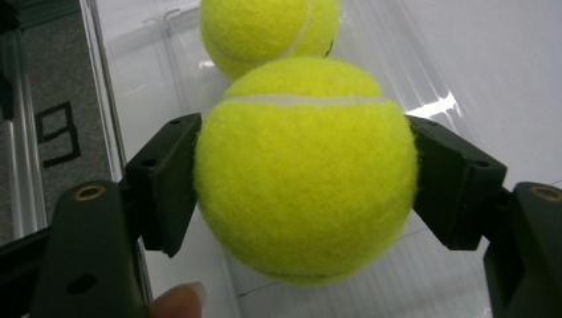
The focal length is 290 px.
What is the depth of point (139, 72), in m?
0.184
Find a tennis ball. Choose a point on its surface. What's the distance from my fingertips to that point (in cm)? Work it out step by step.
Where the fingertips would meet: at (293, 146), depth: about 10.8 cm
Tennis ball: at (305, 172), depth: about 7.3 cm
Ahead = object depth - fingertip depth = 7.3 - 10.8 = -3.5 cm
Right of the fingertips: about 0.2 cm
Down from the fingertips: about 0.8 cm
Distance = sqrt(ahead^2 + right^2 + down^2) = sqrt((-3.5)^2 + 0.2^2 + 0.8^2) = 3.6 cm
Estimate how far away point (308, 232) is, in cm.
7.5
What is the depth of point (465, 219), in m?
0.079
